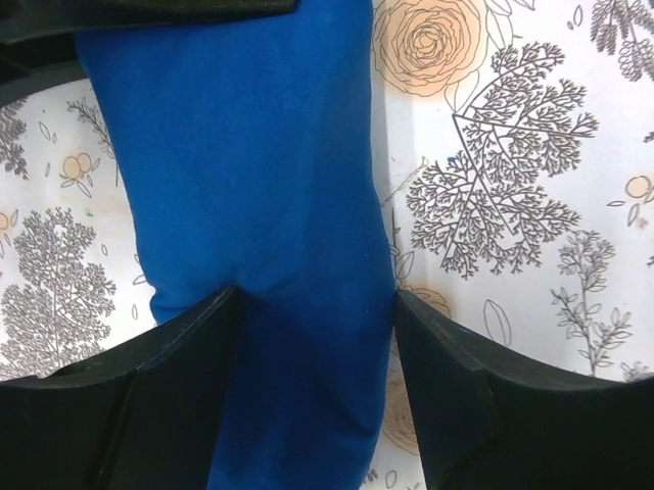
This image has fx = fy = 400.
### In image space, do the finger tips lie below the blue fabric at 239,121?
Yes.

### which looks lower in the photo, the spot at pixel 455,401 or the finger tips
The spot at pixel 455,401.

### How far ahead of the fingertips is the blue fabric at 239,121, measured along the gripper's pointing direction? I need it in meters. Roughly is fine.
Approximately 0.03 m.

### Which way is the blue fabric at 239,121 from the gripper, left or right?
Left.

